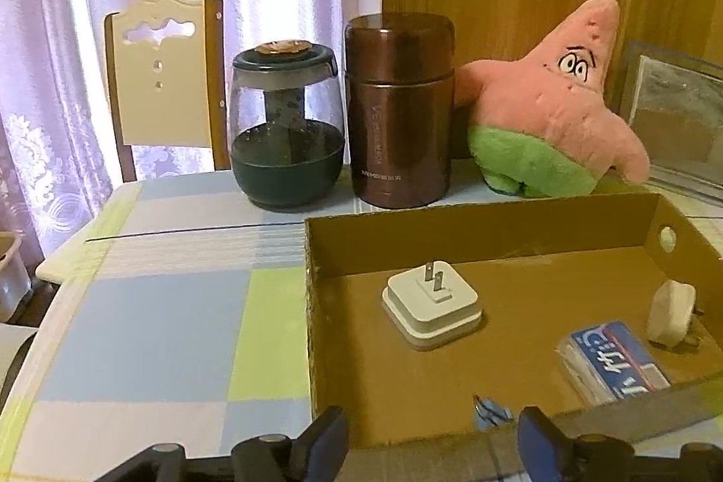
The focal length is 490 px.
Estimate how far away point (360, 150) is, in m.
0.483
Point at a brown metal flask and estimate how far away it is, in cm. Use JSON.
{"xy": [399, 56], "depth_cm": 41.3}
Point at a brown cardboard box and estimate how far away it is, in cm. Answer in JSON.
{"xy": [552, 269], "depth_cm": 44.0}
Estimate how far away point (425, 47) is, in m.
0.416
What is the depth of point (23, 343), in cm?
67.2
